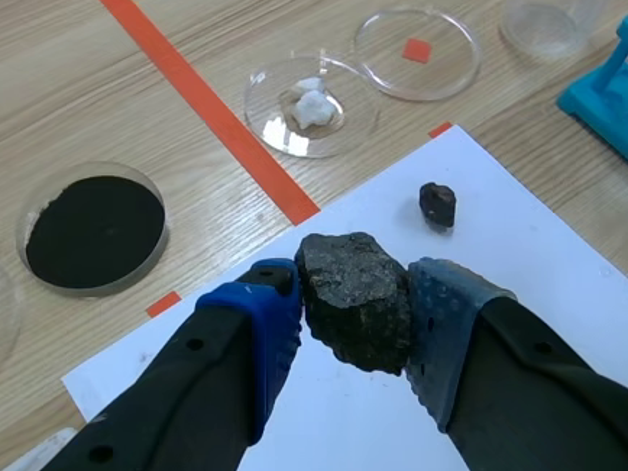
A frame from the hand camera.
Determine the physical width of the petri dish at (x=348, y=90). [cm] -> 9.1
